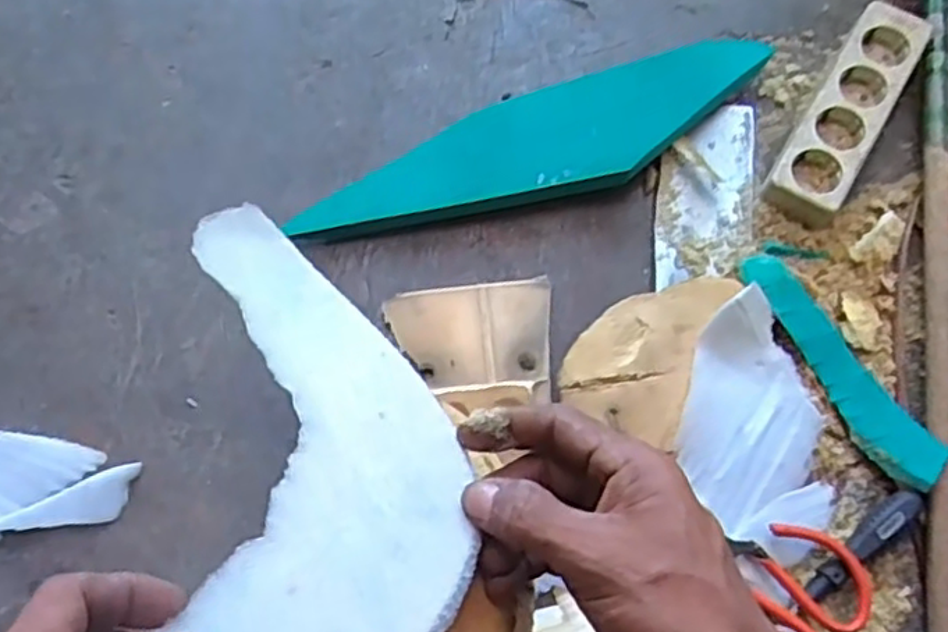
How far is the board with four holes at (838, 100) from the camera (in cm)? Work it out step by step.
Edge pixels: (901, 9), (791, 217)
True size ≈ 18.7 cm
Size in pixels = √((901 - 791)² + (217 - 9)²) = 235 px
Focal length ≈ 820 px
Depth = focal length · true size / size in pixels = 820 · 18.7 / 235 = 65.3 cm
